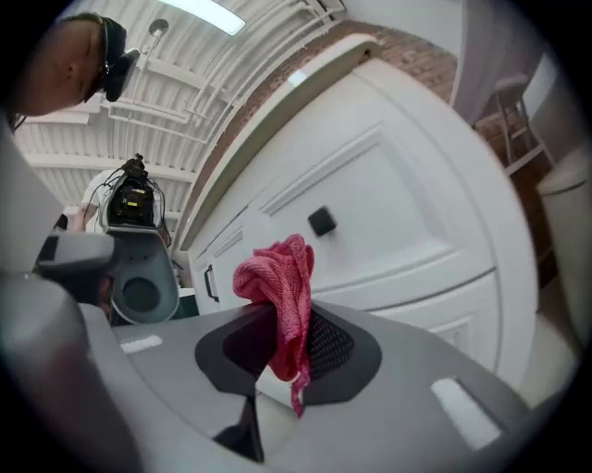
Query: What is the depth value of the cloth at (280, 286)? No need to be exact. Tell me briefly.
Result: Close to 0.08 m.
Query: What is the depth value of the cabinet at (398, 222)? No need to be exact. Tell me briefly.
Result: Close to 0.12 m.
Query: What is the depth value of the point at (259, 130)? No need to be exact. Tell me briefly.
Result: Close to 0.23 m.
